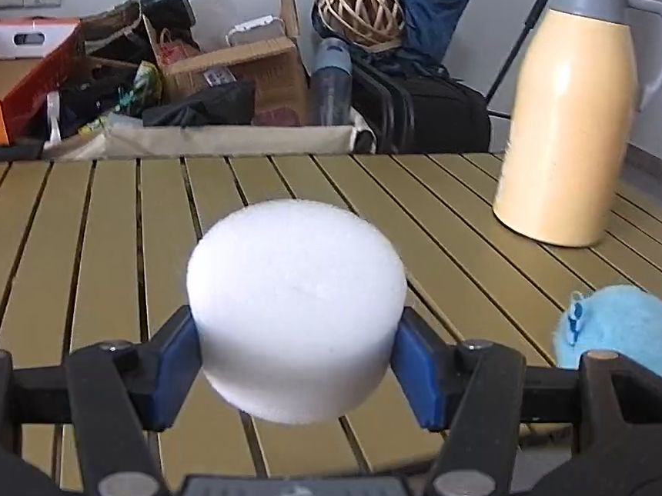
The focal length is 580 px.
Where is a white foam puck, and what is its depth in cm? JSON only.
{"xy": [296, 308], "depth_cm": 12.9}
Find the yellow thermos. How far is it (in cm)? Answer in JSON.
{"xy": [573, 120], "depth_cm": 55.5}
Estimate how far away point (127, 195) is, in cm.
66.2
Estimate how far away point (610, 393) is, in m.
0.078
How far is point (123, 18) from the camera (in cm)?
114.7
